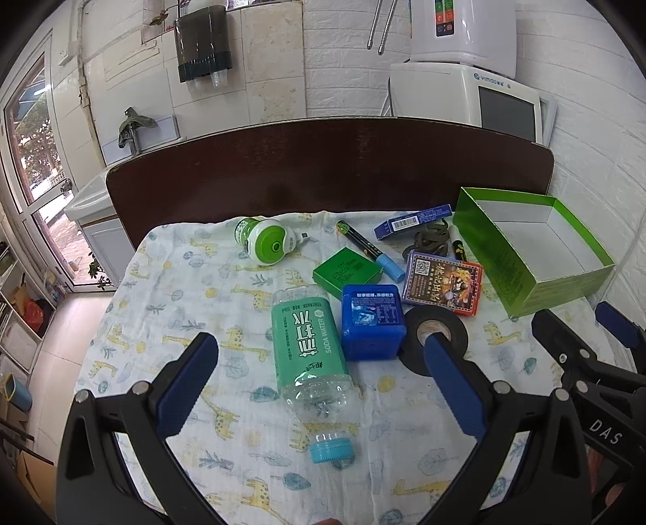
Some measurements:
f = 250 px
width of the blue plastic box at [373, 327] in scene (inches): 2.1
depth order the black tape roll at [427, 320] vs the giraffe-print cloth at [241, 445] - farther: black tape roll
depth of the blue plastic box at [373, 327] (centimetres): 19.2
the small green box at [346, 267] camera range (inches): 11.5
